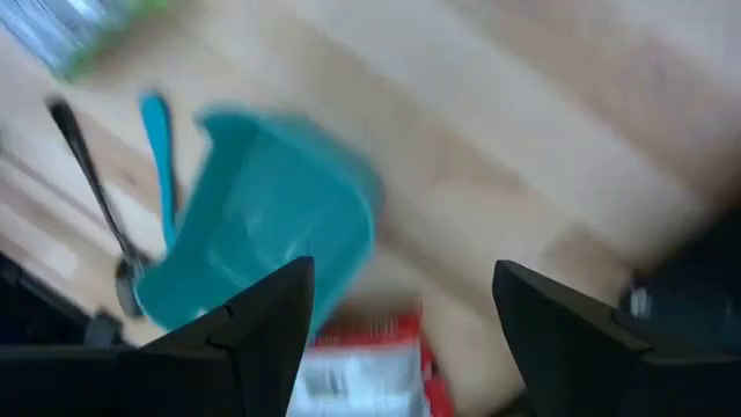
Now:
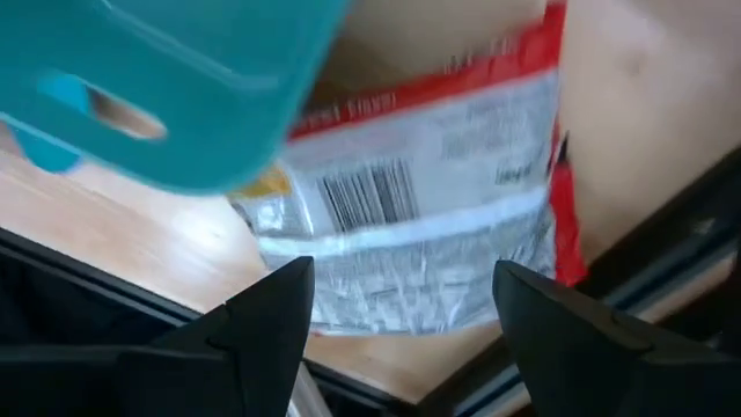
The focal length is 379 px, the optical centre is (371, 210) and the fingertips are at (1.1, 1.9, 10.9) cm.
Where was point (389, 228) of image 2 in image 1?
[334, 400]
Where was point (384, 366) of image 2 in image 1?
out of view
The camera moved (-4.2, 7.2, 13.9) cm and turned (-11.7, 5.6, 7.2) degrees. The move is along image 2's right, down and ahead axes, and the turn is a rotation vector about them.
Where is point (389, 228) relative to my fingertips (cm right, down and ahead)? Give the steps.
Match in image 1: (334, 400)
Lens distortion: small
Without the rotation = (334, 400) rotated by (11.7, -5.6, -7.2) degrees = (318, 318)
Parallax in y = 318 − 228 = 90 px
Pixels from centre = 318 − 210 = 108 px
Depth = (focal length × move down − pixels from centre × move ahead) / parallax = (379 × 7.2 − 108 × 13.9) / 90 = (2728.8 − 1501.2) / 90 = 1227.6 / 90 = 13.6 cm
Right of the camera = (x − centre x) × depth / focal length = (389 − 371) × 13.6 / 379 = 0.6 cm
Down from the camera = (y − centre y) × depth / focal length = (228 − 210) × 13.6 / 379 = 0.6 cm
Offset = (right, down, depth) − fingertips = (0.6, 0.6, 13.6) − (1.1, 1.9, 10.9) = (-0.5, -1.3, 2.7) cm
Between the fingers? no
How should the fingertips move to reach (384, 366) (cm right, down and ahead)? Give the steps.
Match in image 1: out of view, so can't triangulate
Estimated depth ≈ 23.2 cm
Right of the camera = (x − centre x) × depth / focal length = (384 − 371) × 23.2 / 379 = 0.8 cm
Down from the camera = (y − centre y) × depth / focal length = (366 − 210) × 23.2 / 379 = 9.5 cm
Offset = (right, down, depth) − fingertips = (0.8, 9.5, 23.2) − (1.1, 1.9, 10.9) = (-0.3, 7.6, 12.3) cm
Between the fingers? no
